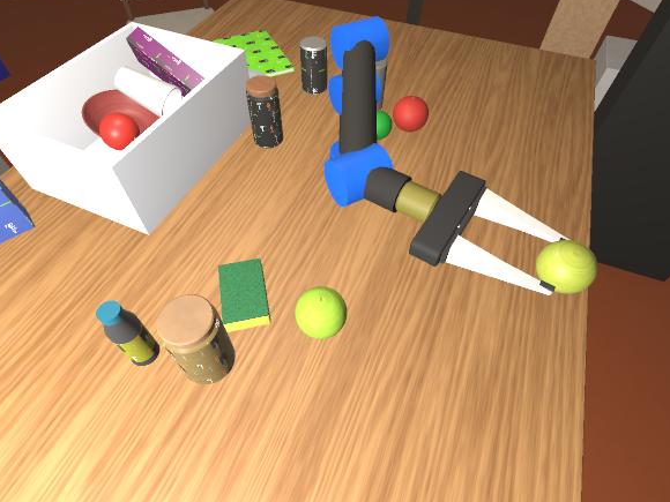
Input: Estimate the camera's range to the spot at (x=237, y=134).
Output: 94.2 centimetres.
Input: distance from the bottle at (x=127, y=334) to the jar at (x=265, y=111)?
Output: 51.6 centimetres.
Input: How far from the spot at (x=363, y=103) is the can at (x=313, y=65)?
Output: 46.6 centimetres.
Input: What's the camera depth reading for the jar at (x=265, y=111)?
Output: 84.6 centimetres.
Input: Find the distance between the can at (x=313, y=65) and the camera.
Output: 98.9 centimetres.
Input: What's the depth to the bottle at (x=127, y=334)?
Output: 55.2 centimetres.
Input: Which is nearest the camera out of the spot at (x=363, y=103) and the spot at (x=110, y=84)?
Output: The spot at (x=363, y=103).
